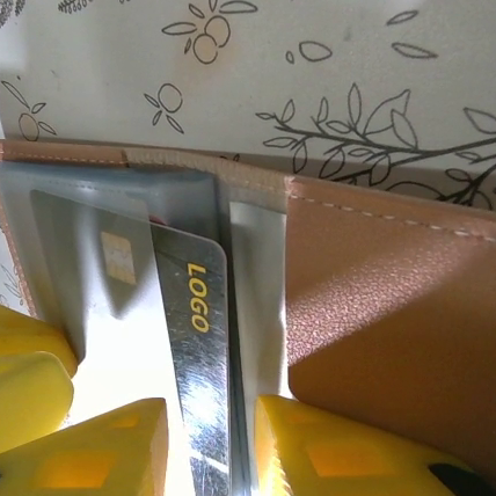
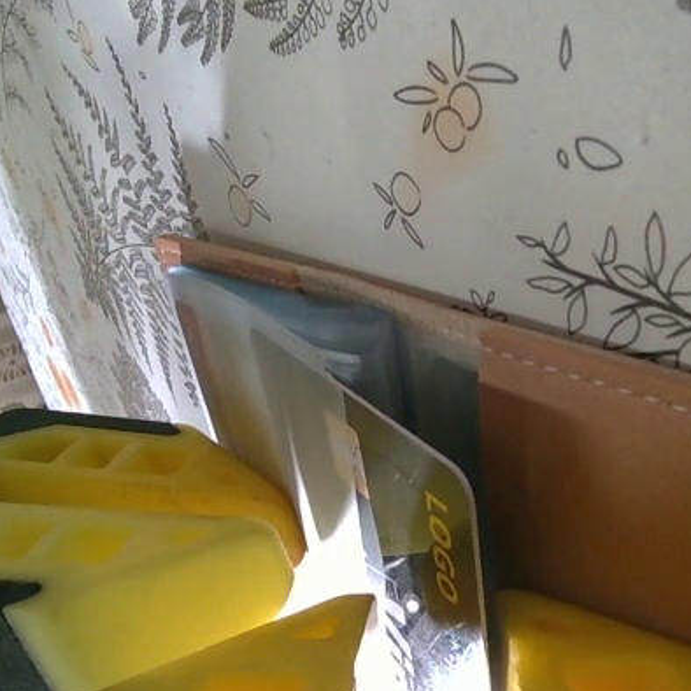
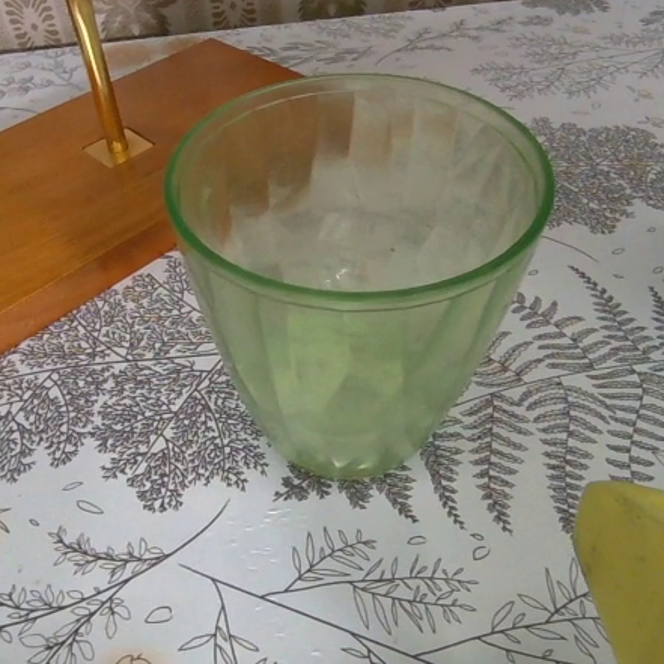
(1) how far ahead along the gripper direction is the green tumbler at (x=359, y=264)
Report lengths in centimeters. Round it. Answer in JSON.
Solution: {"result_cm": 11}
